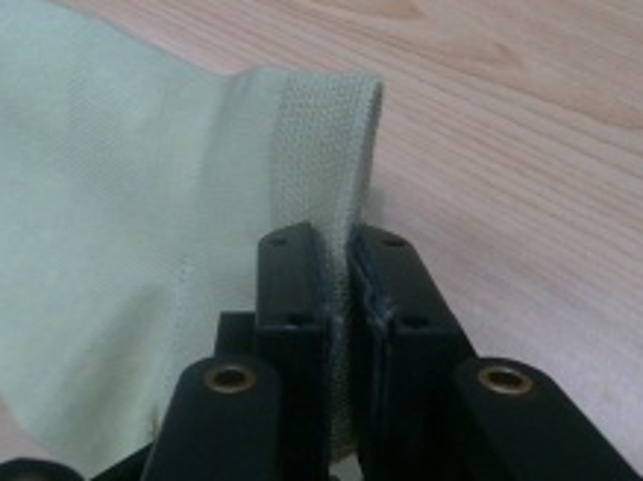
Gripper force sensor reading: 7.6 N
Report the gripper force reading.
The gripper force reading is 7.6 N.
So how far is point (386, 177) from the spot seen at (10, 165)?
The distance is about 10.9cm.
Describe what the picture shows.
A black two-fingered gripper holds the edge of a pale greenish cloth above a light wood-grain surface.
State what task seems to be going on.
The gripper seems to be grasping a piece of fabric by its edge.
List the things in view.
Pale cloth, black gripper, wood-grain surface.
What's the depth of point (576, 153) in this frame?
20.6cm, roughly.
Which one is closer to the lens, the ribbed cuff seen at (321, 121) or the spot seen at (10, 165), in this image?
It looks like the ribbed cuff is nearer.
